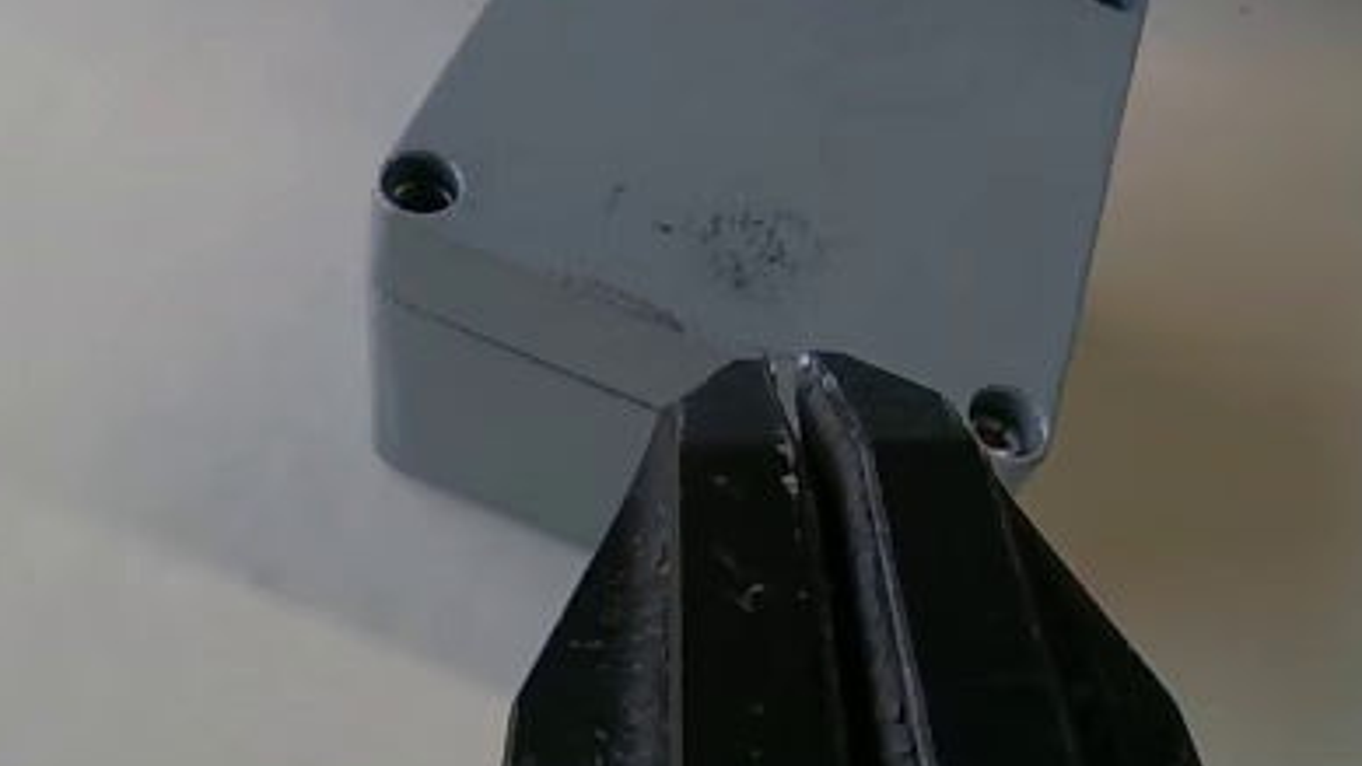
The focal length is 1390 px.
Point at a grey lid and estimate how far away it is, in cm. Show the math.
Position in the image: (793, 134)
Endpoints: (474, 25), (1084, 263)
Apparent size = sqrt((1084 - 474)**2 + (263 - 25)**2) = 655 px
Physical size ~ 6.9 cm
Depth = focal length * physical size / apparent size = 1390 * 6.9 / 655 = 14.6 cm
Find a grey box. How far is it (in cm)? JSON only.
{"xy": [495, 414], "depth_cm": 15.7}
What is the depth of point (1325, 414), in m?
0.212
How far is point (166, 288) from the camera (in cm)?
18.8
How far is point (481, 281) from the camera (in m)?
0.138
